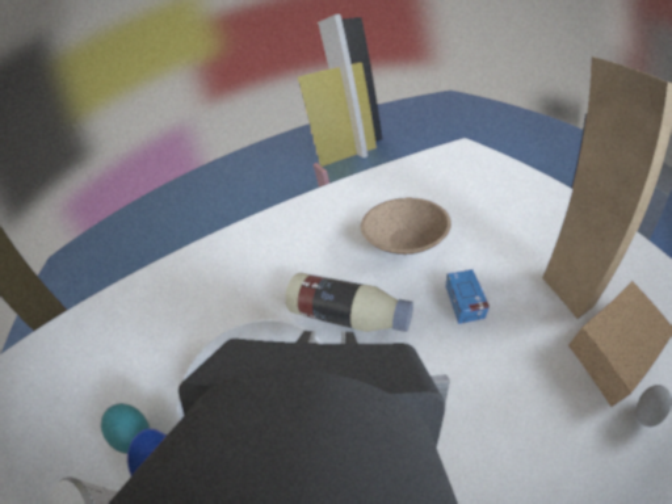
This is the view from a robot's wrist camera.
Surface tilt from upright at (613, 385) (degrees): 0
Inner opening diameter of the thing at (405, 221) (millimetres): 105
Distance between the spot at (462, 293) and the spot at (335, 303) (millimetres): 126
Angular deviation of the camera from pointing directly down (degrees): 50
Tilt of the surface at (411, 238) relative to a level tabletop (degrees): 0
